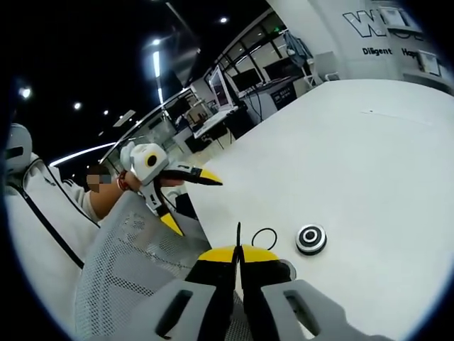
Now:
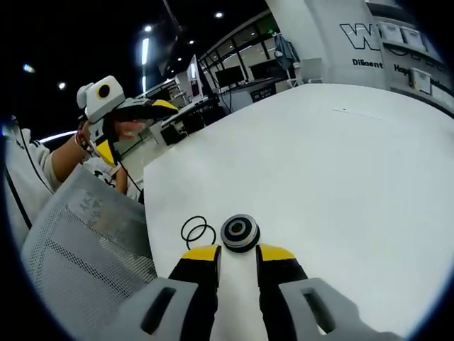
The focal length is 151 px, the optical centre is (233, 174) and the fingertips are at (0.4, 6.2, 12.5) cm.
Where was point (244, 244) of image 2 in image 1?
[317, 248]
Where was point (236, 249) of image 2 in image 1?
[309, 253]
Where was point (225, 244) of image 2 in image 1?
[299, 248]
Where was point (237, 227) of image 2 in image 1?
[310, 235]
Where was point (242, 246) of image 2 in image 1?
[315, 250]
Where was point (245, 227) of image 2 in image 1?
[316, 235]
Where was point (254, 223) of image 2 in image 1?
[322, 231]
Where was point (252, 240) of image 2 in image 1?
[321, 245]
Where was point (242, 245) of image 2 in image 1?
[315, 249]
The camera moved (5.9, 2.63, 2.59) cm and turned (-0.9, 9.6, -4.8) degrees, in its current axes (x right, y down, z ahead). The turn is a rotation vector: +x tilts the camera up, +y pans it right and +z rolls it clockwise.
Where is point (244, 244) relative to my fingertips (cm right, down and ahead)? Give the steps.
In image 1: (317, 248)
Lens distortion: too large to triangulate
Depth ≈ 14.2 cm
Right of the camera ≈ 1.2 cm
Down from the camera ≈ 7.1 cm
Offset = (right, down, depth) - fingertips = (1.2, 7.1, 14.2) - (0.4, 6.2, 12.5) = (0.8, 0.9, 1.7) cm
Between the fingers? no
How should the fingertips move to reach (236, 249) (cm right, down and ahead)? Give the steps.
In image 1: (309, 253)
Lens distortion: too large to triangulate
Depth ≈ 14.6 cm
Right of the camera ≈ 0.3 cm
Down from the camera ≈ 8.0 cm
Offset = (right, down, depth) - fingertips = (0.3, 8.0, 14.6) - (0.4, 6.2, 12.5) = (-0.1, 1.8, 2.1) cm
Between the fingers? no
